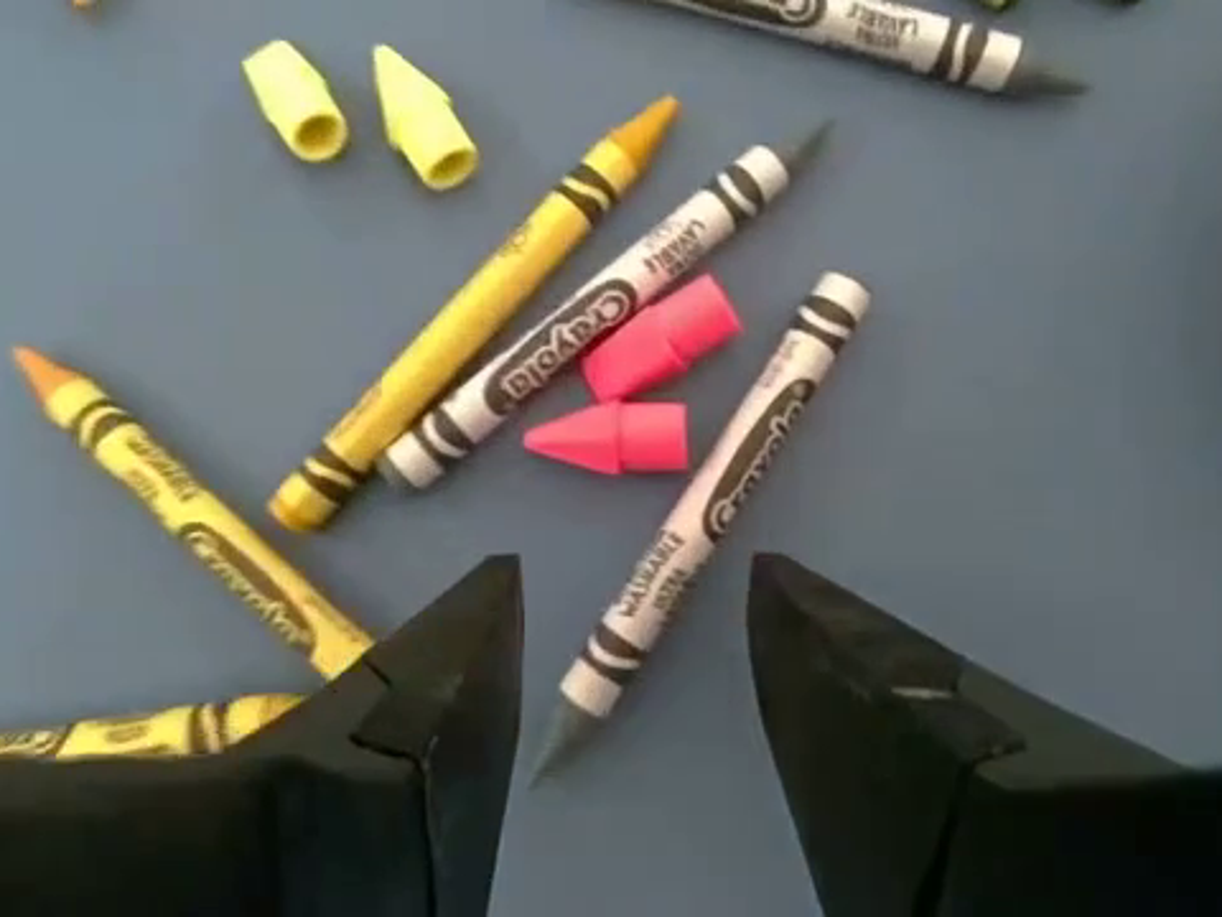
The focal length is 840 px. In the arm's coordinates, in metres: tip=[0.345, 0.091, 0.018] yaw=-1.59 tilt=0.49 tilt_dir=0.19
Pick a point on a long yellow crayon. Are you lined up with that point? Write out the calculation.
Long yellow crayon: pixel (469, 306)
Spot straight below the gripper: (649, 595)
Offset right in the image ≈ -0.028 m
Offset up in the image ≈ 0.045 m
Image right, in the arm's axes = (cos(yaw), sin(yaw)) = (cos(-1.59), sin(-1.59)) = (-0.019, -1.000)
Image up, in the arm's axes = (-sin(yaw), cos(yaw)) = (1.000, -0.019)
Move = offset right · image right + offset up · image up = -0.028 · (-0.019, -1.000) + 0.045 · (1.000, -0.019) = (0.046, 0.027) m
New position = tip + move = (0.345, 0.091) + (0.046, 0.027) = (0.391, 0.118) m
Length of the move = √(0.046² + 0.027²) = 0.053 m
Lined up (within 0.02 m)? 0.053 ≥ 0.02, so no
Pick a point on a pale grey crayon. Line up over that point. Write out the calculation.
Pale grey crayon: pixel (706, 520)
Spot straight below the gripper: (649, 595)
Offset right in the image ≈ 0.009 m
Offset up in the image ≈ 0.011 m
Image right, in the arm's axes = (cos(yaw), sin(yaw)) = (cos(-1.59), sin(-1.59)) = (-0.019, -1.000)
Image up, in the arm's axes = (-sin(yaw), cos(yaw)) = (1.000, -0.019)
Move = offset right · image right + offset up · image up = 0.009 · (-0.019, -1.000) + 0.011 · (1.000, -0.019) = (0.011, -0.009) m
New position = tip + move = (0.345, 0.091) + (0.011, -0.009) = (0.356, 0.082) m
Length of the move = √(0.011² + (-0.009)²) = 0.014 m
Lined up to begin with (within 0.02 m)? 0.014 < 0.02, so yes
